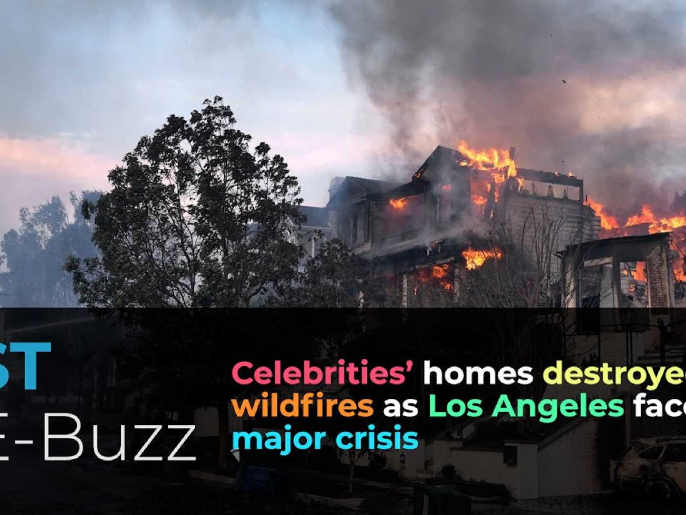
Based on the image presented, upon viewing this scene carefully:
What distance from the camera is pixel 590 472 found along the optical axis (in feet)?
71.0

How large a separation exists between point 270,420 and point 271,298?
470 cm

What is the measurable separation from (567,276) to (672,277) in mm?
4117

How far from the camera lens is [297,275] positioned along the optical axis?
31239 millimetres

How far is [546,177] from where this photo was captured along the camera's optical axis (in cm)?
4953

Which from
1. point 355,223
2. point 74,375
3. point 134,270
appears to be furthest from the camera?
point 74,375

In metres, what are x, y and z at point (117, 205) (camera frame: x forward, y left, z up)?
(30.23, 7.96, 1.82)

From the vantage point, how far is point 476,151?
174 feet

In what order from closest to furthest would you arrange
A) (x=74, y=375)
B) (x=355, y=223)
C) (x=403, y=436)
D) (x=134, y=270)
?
1. (x=403, y=436)
2. (x=134, y=270)
3. (x=355, y=223)
4. (x=74, y=375)

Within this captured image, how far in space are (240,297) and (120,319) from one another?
484 centimetres

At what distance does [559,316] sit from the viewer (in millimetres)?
28951

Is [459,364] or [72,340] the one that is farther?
[72,340]

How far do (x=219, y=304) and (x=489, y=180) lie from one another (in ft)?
82.0

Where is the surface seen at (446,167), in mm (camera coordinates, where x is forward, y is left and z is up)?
(48786, -5846, 5098)

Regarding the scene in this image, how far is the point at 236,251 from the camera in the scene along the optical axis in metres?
29.0

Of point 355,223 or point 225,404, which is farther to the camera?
point 355,223

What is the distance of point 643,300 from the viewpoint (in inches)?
1640

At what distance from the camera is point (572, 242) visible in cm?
4164

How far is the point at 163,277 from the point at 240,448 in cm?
648

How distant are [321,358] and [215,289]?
10.00 meters

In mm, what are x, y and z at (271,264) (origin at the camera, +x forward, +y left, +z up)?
(29316, 2428, -235)

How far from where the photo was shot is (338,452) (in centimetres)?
2714

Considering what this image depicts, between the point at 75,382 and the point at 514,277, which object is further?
the point at 75,382
